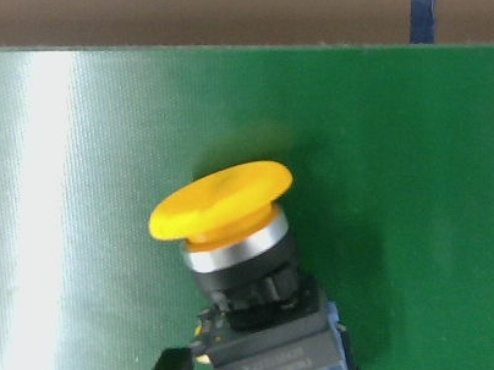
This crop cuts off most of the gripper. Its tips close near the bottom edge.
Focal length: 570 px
Which horizontal and vertical shift centers the end effector on the yellow button?
left by 3.6 centimetres, then up by 4.4 centimetres
Where along the depth axis is the yellow button, counting from the camera?
15.0 centimetres
